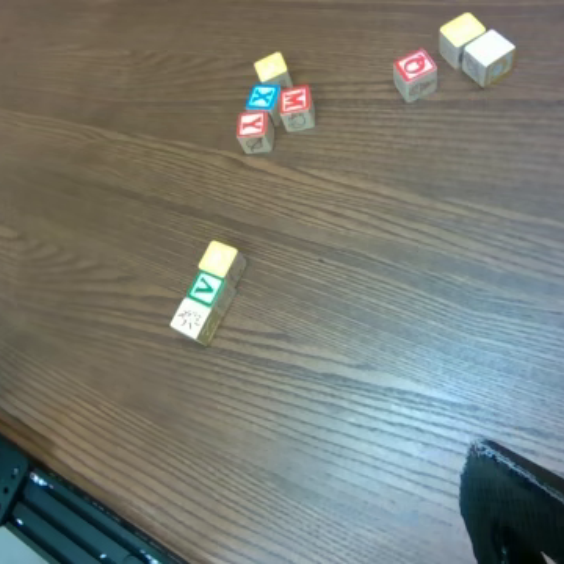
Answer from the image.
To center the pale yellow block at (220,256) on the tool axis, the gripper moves 0.4cm to the right and 10.5cm down.
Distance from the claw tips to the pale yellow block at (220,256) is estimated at 38.2cm.
